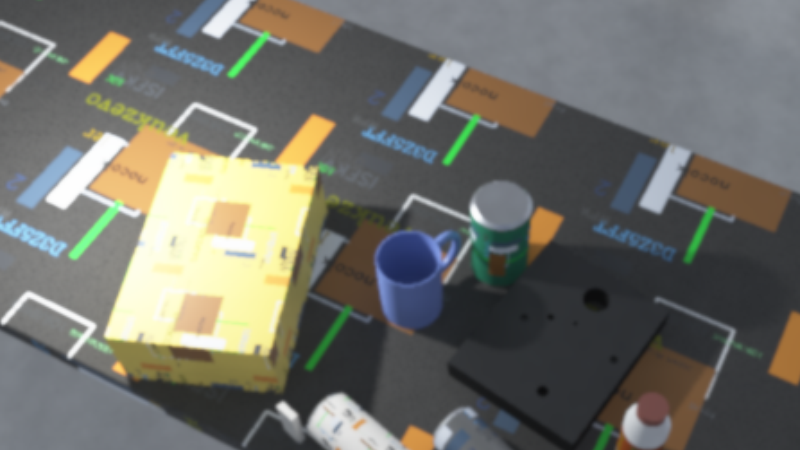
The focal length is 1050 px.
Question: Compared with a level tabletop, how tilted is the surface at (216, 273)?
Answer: approximately 0 degrees

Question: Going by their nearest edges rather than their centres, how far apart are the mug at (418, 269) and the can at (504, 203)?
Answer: approximately 1.1 centimetres

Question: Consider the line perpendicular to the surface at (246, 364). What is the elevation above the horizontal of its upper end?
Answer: approximately 0 degrees

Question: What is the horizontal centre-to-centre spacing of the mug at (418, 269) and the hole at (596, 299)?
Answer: approximately 20.6 centimetres

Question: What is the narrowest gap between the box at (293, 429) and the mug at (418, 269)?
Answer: approximately 15.9 centimetres

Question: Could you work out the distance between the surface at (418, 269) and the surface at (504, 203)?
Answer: approximately 14.1 centimetres

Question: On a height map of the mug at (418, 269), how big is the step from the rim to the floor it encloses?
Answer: approximately 8.7 centimetres

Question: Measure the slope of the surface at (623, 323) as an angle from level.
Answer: approximately 0 degrees

